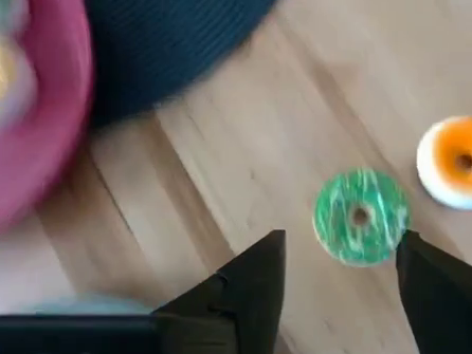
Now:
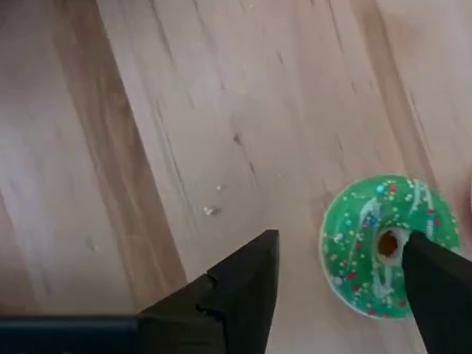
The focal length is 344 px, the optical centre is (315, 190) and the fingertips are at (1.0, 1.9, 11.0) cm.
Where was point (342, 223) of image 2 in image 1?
[321, 211]
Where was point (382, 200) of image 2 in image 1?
[343, 189]
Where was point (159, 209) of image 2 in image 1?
[218, 231]
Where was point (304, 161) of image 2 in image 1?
[296, 178]
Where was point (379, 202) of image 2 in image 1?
[341, 191]
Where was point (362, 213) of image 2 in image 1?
[331, 201]
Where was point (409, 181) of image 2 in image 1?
[359, 172]
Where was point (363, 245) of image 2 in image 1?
[337, 221]
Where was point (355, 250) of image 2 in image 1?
[332, 225]
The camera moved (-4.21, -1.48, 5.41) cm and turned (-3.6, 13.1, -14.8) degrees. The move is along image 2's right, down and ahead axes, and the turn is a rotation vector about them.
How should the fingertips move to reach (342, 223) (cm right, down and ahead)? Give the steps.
Same point in image 1: (321, 211)
Lens distortion: small
Without the rotation = (321, 211) rotated by (3.6, -13.1, 14.8) degrees = (239, 180)
Parallax in x = 239 - 342 = -103 px
Pixels from centre = 239 - 315 = -76 px
Depth = (focal length × move right - pixels from centre × move ahead) / parallax = (344 × (-4.21) - (-76) × 5.41) / (-103) = (-1448.24 - (-411.16)) / (-103) = -1037.08 / (-103) = 10.1 cm
Right of the camera = (x - centre x) × depth / focal length = (342 - 315) × 10.1 / 344 = 0.8 cm
Down from the camera = (y - centre y) × depth / focal length = (223 - 190) × 10.1 / 344 = 1.0 cm
From the fingertips = (right, down, depth) - fingertips = (0.8, 1.0, 10.1) - (1.0, 1.9, 11.0) = (-0.2, -0.9, -0.9) cm
Would closing now pinch that exact spot? maybe
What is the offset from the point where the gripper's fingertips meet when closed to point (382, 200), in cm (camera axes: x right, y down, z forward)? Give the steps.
Same point in image 1: (343, 189)
Lens distortion: small
Without the rotation = (343, 189) rotated by (3.6, -13.1, 14.8) degrees = (267, 164)
Parallax in x = 267 - 382 = -115 px
Pixels from centre = 267 - 315 = -48 px
Depth = (focal length × move right - pixels from centre × move ahead) / parallax = (344 × (-4.21) - (-48) × 5.41) / (-115) = (-1448.24 - (-259.68)) / (-115) = -1188.56 / (-115) = 10.3 cm
Right of the camera = (x - centre x) × depth / focal length = (382 - 315) × 10.3 / 344 = 2.0 cm
Down from the camera = (y - centre y) × depth / focal length = (200 - 190) × 10.3 / 344 = 0.3 cm
From the fingertips = (right, down, depth) - fingertips = (2.0, 0.3, 10.3) - (1.0, 1.9, 11.0) = (1.0, -1.6, -0.7) cm
Would closing now pinch that exact spot? maybe
